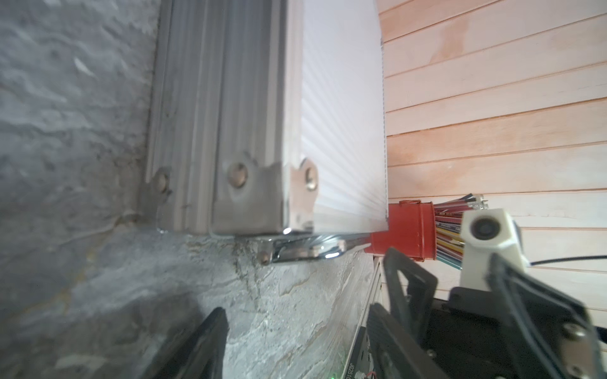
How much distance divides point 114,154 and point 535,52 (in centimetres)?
59.0

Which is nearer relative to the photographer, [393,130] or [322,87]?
[322,87]

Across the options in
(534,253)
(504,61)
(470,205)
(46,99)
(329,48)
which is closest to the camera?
(46,99)

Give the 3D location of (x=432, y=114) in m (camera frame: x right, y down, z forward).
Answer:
(0.280, -0.155, 0.442)

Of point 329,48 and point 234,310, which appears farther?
point 234,310

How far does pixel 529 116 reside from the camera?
38.0cm

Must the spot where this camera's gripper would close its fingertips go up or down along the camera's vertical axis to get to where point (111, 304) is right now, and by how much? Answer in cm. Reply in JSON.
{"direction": "up", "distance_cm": 1.7}

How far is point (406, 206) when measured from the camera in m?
0.374

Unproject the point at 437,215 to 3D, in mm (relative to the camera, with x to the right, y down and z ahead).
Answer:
(223, 33, 341)

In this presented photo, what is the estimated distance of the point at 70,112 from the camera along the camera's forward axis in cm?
6.3

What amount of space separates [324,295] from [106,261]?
19.6cm

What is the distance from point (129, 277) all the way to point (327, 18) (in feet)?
0.371

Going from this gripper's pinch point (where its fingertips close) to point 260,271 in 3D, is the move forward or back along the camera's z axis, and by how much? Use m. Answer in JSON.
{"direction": "forward", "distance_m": 0.039}

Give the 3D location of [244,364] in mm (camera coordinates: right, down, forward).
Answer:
(-30, 89, 119)

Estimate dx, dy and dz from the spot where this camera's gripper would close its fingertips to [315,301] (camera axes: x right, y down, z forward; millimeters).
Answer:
(16, 45, 106)

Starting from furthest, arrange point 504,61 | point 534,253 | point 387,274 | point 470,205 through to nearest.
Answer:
1. point 534,253
2. point 504,61
3. point 470,205
4. point 387,274

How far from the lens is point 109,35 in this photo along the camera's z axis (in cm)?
7.2

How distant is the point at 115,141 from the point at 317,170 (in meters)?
0.069

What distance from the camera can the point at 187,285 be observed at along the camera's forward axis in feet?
0.301

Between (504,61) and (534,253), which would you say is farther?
(534,253)

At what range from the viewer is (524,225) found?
40.9 cm

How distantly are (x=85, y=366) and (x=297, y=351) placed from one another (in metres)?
0.141

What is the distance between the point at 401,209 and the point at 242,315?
13.20 inches

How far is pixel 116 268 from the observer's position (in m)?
0.071

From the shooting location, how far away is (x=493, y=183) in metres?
0.419

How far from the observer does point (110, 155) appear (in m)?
0.071

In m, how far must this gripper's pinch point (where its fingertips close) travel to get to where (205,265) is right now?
0.048
